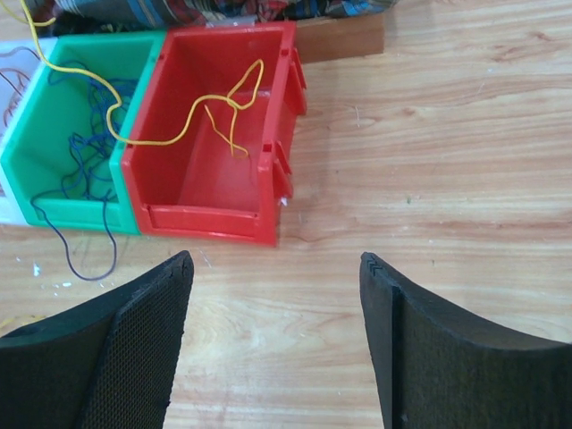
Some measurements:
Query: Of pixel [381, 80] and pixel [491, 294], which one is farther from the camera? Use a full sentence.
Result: Of pixel [491, 294] and pixel [381, 80], the one farther from the camera is pixel [381, 80].
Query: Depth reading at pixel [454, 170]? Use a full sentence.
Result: Relative to the camera, pixel [454, 170] sits at a depth of 31.6 centimetres.
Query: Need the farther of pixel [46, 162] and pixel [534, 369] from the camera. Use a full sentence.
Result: Comparing how far pixel [46, 162] and pixel [534, 369] are from the camera, the farther is pixel [46, 162].
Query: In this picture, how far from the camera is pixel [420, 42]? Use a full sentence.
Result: Pixel [420, 42] is at a depth of 37.4 centimetres.
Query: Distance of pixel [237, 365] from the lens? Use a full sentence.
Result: The distance from the camera to pixel [237, 365] comes out to 29.7 centimetres.
